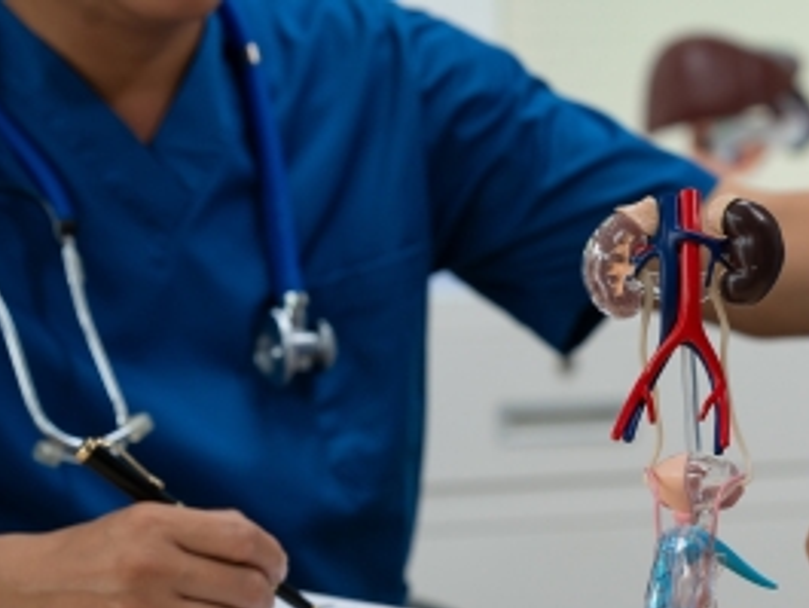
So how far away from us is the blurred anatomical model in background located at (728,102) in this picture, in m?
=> about 2.38 m
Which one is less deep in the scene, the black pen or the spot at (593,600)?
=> the black pen
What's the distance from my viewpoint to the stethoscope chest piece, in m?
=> about 1.51 m
